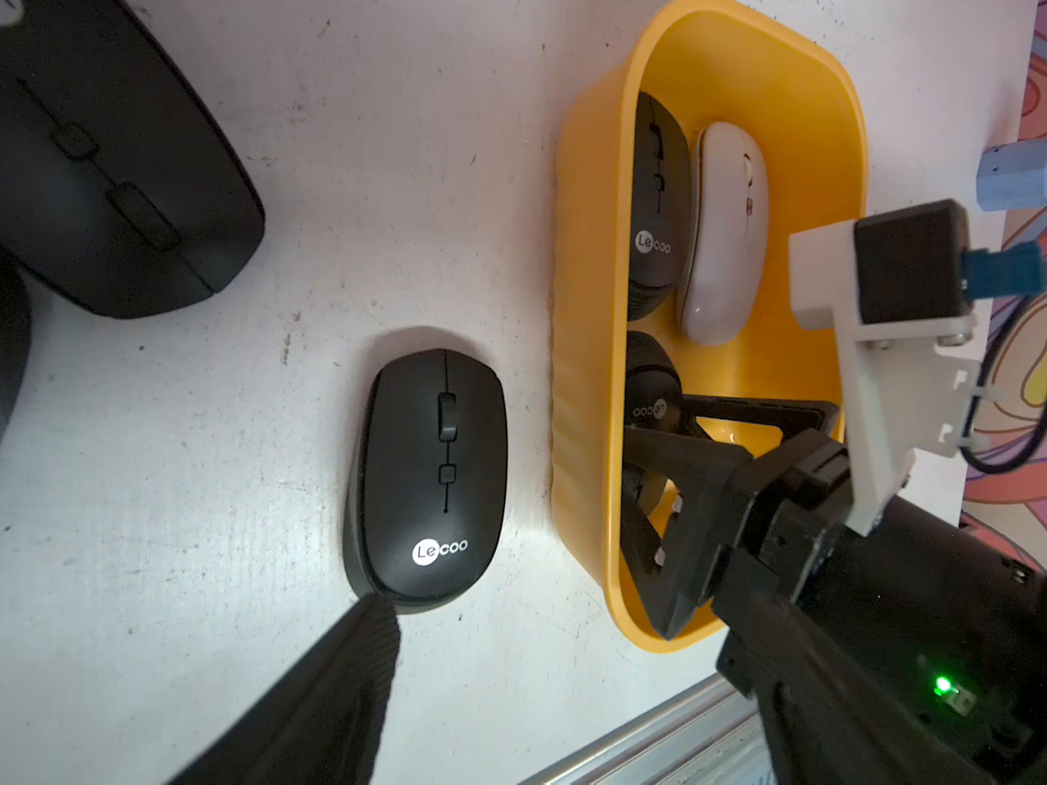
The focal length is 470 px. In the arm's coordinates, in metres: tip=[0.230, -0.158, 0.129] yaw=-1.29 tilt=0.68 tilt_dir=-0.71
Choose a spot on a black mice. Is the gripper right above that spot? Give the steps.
Black mice: at (428, 478)
Spot straight below the gripper: (425, 480)
Gap right in the picture ≈ 0.001 m
Gap up in the picture ≈ 0.000 m
Picture right, in the arm's axes = (cos(yaw), sin(yaw)) = (cos(-1.29), sin(-1.29)) = (0.277, -0.961)
Picture up, in the arm's axes = (-sin(yaw), cos(yaw)) = (0.961, 0.277)
Move = gap right × picture right + gap up × picture up = 0.001 × (0.277, -0.961) + 0.000 × (0.961, 0.277) = (0.000, -0.001) m
Target = tip + move = (0.230, -0.158) + (0.000, -0.001) = (0.230, -0.159) m
Distance to move = √(0.000² + (-0.001)²) = 0.001 m
Lined up (within 0.02 m)? 0.001 < 0.02, so yes
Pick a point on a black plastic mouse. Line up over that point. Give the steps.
Black plastic mouse: at (662, 176)
Spot straight below the gripper: (425, 480)
Gap right in the picture ≈ 0.108 m
Gap up in the picture ≈ 0.111 m
Picture right, in the arm's axes = (cos(yaw), sin(yaw)) = (cos(-1.29), sin(-1.29)) = (0.277, -0.961)
Picture up, in the arm's axes = (-sin(yaw), cos(yaw)) = (0.961, 0.277)
Move = gap right × picture right + gap up × picture up = 0.108 × (0.277, -0.961) + 0.111 × (0.961, 0.277) = (0.137, -0.073) m
Target = tip + move = (0.230, -0.158) + (0.137, -0.073) = (0.367, -0.231) m
Distance to move = √(0.137² + (-0.073)²) = 0.155 m
Lined up already (within 0.02 m)? 0.155 ≥ 0.02, so no
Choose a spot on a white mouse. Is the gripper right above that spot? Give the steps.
White mouse: at (718, 285)
Spot straight below the gripper: (425, 480)
Gap right in the picture ≈ 0.156 m
Gap up in the picture ≈ 0.066 m
Picture right, in the arm's axes = (cos(yaw), sin(yaw)) = (cos(-1.29), sin(-1.29)) = (0.277, -0.961)
Picture up, in the arm's axes = (-sin(yaw), cos(yaw)) = (0.961, 0.277)
Move = gap right × picture right + gap up × picture up = 0.156 × (0.277, -0.961) + 0.066 × (0.961, 0.277) = (0.107, -0.132) m
Target = tip + move = (0.230, -0.158) + (0.107, -0.132) = (0.337, -0.290) m
Distance to move = √(0.107² + (-0.132)²) = 0.170 m
Lined up (within 0.02 m)? 0.170 ≥ 0.02, so no
